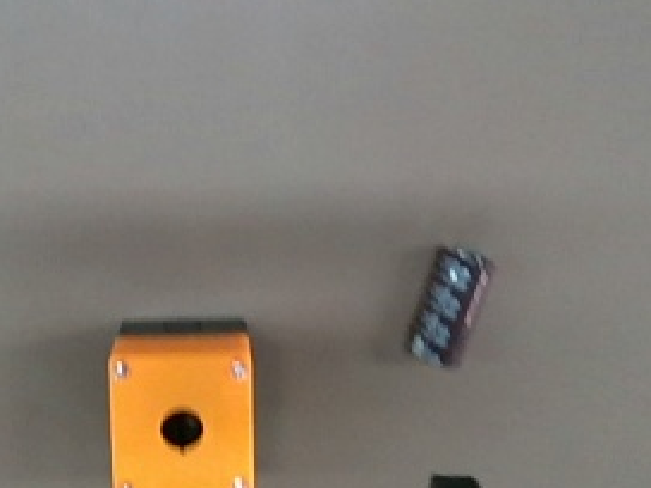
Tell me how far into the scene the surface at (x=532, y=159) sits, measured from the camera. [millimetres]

527

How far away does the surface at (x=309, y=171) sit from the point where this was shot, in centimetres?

51.3

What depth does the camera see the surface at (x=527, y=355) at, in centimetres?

55.4

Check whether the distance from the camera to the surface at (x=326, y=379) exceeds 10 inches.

Yes

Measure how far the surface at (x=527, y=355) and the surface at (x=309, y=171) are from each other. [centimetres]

16.6

